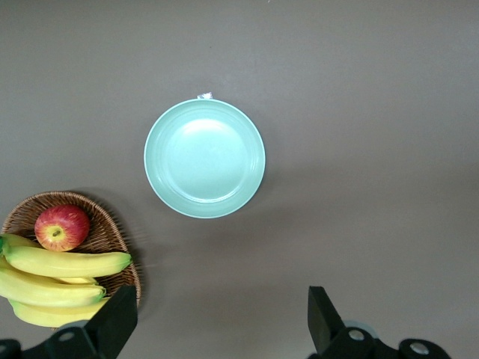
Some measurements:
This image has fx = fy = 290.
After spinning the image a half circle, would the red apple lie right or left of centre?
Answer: Right.
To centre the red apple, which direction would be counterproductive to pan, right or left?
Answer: Right.
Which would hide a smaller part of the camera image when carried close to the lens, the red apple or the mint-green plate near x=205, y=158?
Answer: The red apple.
